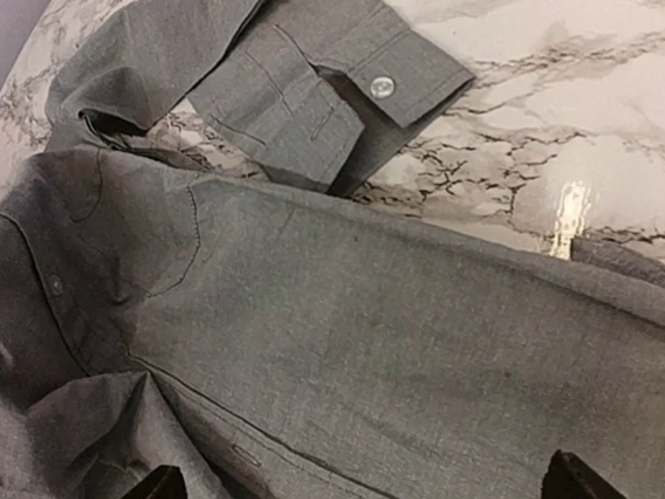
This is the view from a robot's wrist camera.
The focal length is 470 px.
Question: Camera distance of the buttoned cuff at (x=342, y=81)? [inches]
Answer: 9.5

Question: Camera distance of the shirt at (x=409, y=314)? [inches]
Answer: 7.7

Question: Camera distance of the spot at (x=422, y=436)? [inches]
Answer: 7.1

